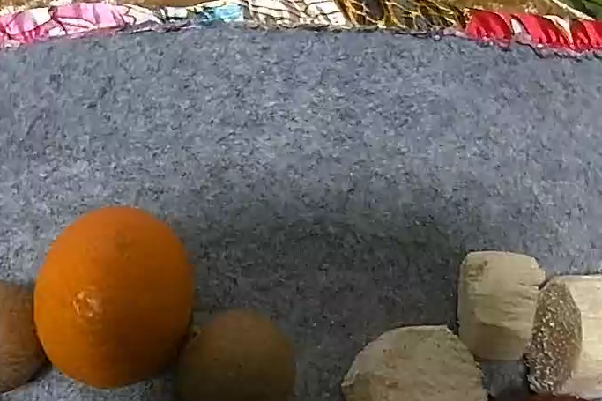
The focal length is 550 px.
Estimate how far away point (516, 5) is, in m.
0.161
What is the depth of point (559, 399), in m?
0.090
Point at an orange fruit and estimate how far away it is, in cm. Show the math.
Location: (113, 298)
Edges: (113, 206), (113, 386)
Size in pixels = 386 − 206 = 180 px
Real size ≈ 3.0 cm
Depth = focal length × real size / size in pixels = 550 × 3.0 / 180 = 9.2 cm
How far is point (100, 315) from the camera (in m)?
0.083
